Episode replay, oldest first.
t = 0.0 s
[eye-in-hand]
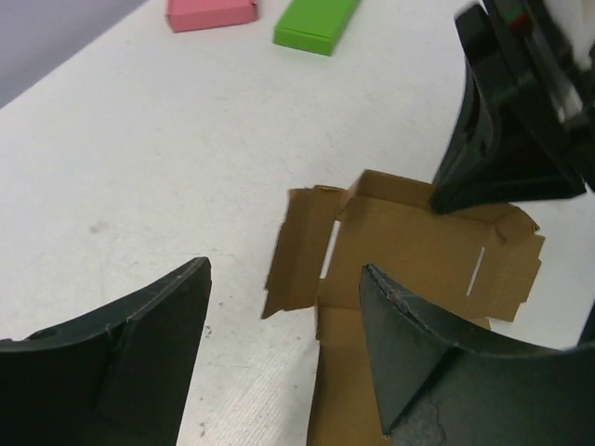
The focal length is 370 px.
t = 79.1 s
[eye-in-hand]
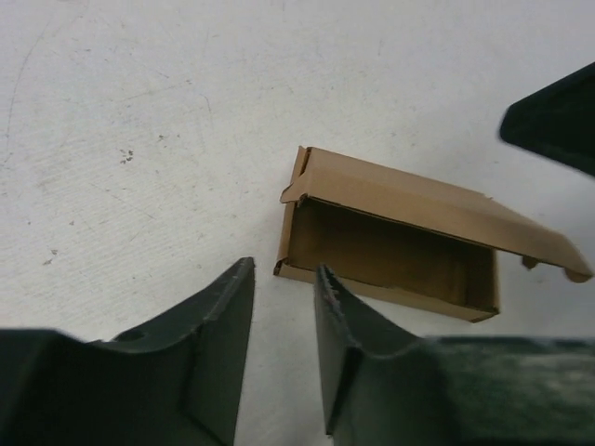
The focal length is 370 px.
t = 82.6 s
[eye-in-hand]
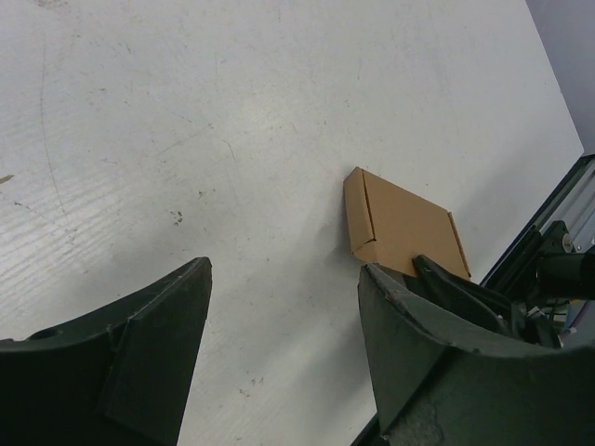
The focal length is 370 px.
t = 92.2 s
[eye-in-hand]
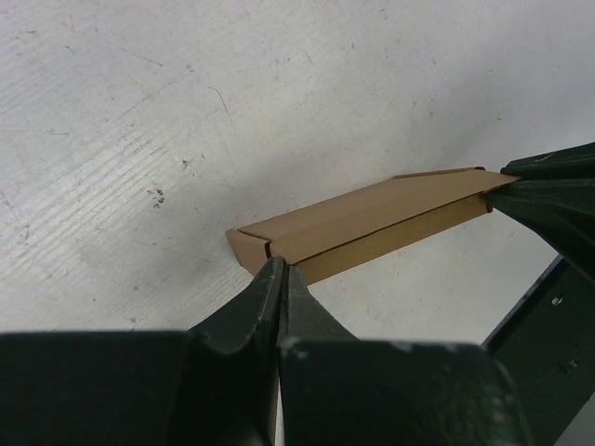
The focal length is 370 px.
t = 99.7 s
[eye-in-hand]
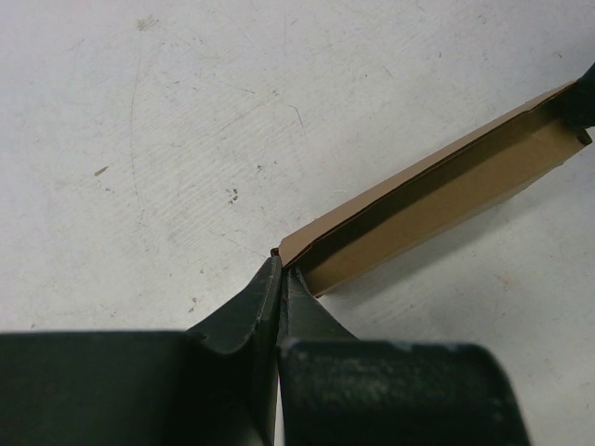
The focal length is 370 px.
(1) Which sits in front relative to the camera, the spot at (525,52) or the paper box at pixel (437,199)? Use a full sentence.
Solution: Between the spot at (525,52) and the paper box at pixel (437,199), the one that comes first in depth is the paper box at pixel (437,199).
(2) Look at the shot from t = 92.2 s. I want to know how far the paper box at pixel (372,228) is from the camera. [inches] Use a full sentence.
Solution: The distance from the camera to the paper box at pixel (372,228) is 6.7 in.
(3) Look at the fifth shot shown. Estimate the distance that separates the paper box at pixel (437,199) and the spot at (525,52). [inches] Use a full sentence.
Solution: The direct distance between the paper box at pixel (437,199) and the spot at (525,52) works out to 6.4 in.
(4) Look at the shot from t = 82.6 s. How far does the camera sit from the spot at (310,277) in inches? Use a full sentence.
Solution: Relative to the camera, the spot at (310,277) sits at a depth of 13.2 in.
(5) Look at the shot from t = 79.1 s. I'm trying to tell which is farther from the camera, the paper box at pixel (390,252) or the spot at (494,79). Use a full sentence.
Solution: As for the paper box at pixel (390,252) and the spot at (494,79), the farther away is the spot at (494,79).
